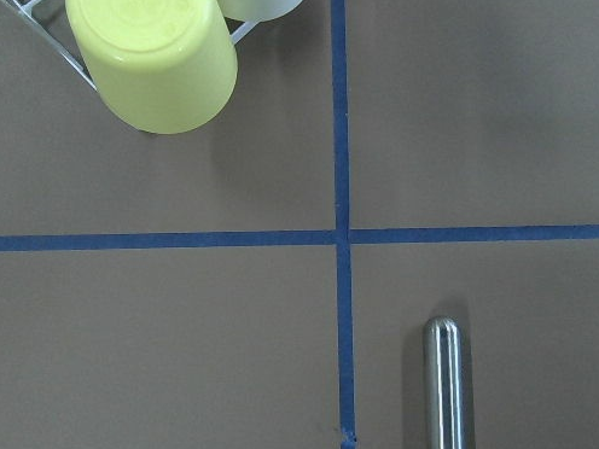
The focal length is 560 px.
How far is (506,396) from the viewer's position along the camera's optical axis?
0.378 meters

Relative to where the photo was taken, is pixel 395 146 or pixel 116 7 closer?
pixel 116 7

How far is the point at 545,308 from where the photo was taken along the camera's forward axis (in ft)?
1.249

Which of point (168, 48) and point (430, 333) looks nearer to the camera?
point (168, 48)

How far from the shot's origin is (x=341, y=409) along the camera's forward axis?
376mm

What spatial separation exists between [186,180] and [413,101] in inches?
6.45

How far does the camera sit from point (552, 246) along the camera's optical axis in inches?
15.06

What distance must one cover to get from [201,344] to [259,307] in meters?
0.046

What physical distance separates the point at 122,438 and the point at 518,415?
0.875 ft

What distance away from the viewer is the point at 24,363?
0.374 meters

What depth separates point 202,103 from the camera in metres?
0.273

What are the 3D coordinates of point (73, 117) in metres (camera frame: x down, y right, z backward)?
(-0.071, -0.150, -0.381)

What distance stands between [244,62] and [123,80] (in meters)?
0.159

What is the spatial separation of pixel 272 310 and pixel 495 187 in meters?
0.175

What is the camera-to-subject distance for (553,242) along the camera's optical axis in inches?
15.07

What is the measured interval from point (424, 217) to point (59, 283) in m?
0.247

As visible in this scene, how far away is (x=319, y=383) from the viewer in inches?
14.81

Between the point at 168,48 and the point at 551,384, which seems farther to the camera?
the point at 551,384

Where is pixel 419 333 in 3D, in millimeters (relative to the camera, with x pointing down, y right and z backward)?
(75, 82, -379)

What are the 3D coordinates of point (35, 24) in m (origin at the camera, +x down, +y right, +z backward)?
(-0.132, -0.174, -0.380)

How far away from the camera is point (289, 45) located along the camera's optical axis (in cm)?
38.6
